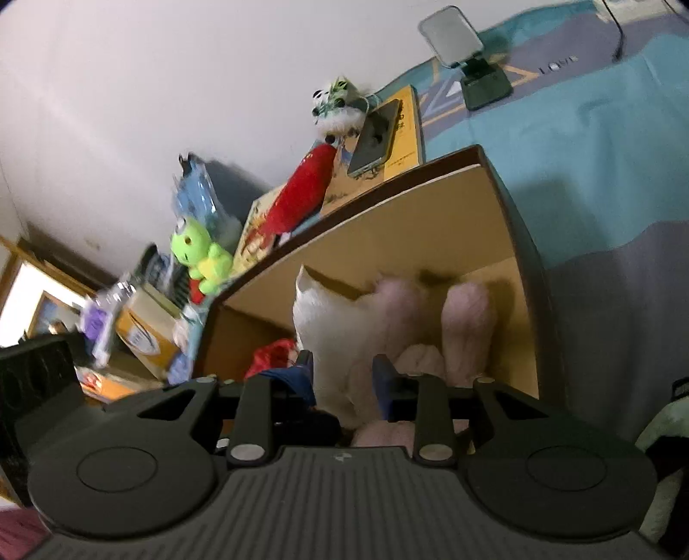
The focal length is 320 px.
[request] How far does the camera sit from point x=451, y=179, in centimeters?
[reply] Roughly 18.3 centimeters from the viewpoint.
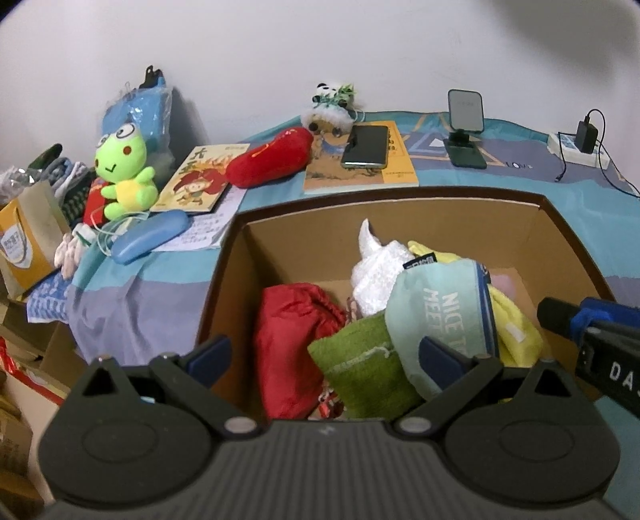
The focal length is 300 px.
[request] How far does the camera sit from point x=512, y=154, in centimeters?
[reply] Roughly 48.5 centimeters from the viewpoint.
